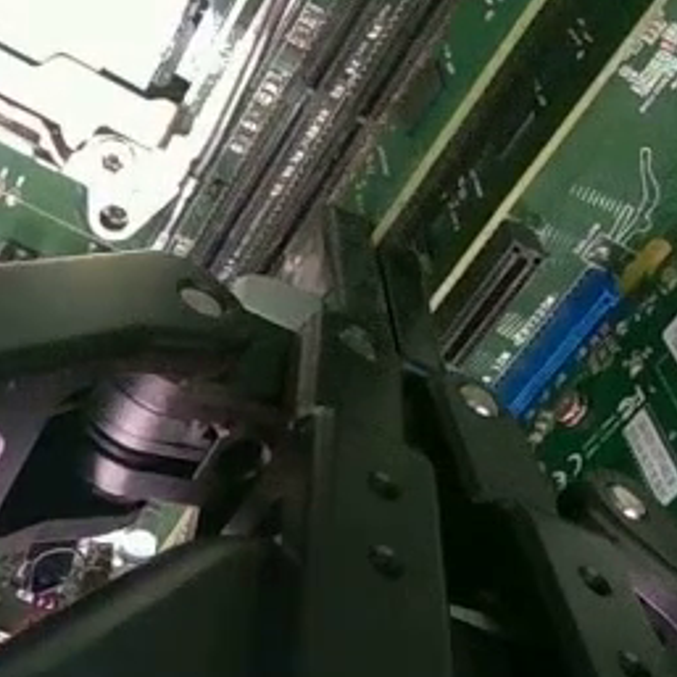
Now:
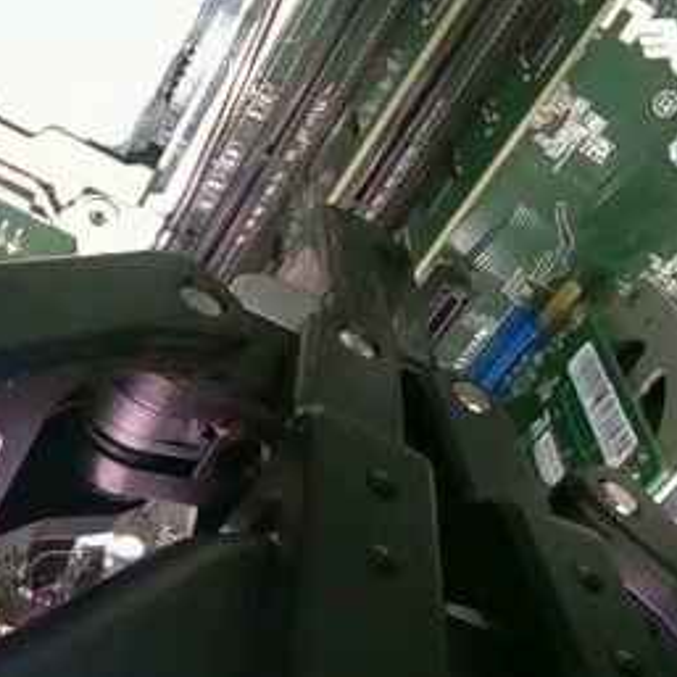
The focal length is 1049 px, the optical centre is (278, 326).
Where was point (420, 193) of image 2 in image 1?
[489, 133]
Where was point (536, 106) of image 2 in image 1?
[636, 27]
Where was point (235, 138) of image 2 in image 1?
[274, 69]
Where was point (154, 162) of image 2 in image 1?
[178, 96]
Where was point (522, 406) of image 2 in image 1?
[603, 384]
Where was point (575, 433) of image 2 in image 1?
out of view
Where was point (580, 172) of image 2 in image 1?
[671, 112]
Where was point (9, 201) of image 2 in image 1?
[9, 144]
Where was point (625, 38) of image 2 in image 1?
out of view
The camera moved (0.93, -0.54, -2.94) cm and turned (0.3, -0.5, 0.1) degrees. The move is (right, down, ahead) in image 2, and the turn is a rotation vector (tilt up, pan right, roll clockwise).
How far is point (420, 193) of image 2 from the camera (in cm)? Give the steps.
Match in image 1: (489, 133)
Lens distortion: small
With the camera's turn undone = (489, 133) rotated by (-0.3, 0.5, -0.1) degrees = (498, 138)
Disparity in x = 498 − 420 = 78 px
Pixels from centre = 498 − 278 = 220 px
Depth = (focal length × move right − pixels from centre × move ahead) / disparity = (1049 × 0.93 − 220 × (-2.94)) / 78 = (975.57 − (-646.8)) / 78 = 1622.37 / 78 = 20.8 cm
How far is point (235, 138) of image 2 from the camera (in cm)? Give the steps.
Match in image 1: (274, 69)
Lens distortion: small
With the camera's turn undone = (274, 69) rotated by (-0.3, 0.5, -0.1) degrees = (283, 75)
Disparity in y = 75 − 138 = -63 px
Pixels from centre = 75 − 326 = -251 px
Depth = (focal length × move down − pixels from centre × move ahead) / disparity = (1049 × (-0.54) − (-251) × (-2.94)) / (-63) = (-566.46 − 737.94) / (-63) = -1304.4 / (-63) = 20.7 cm
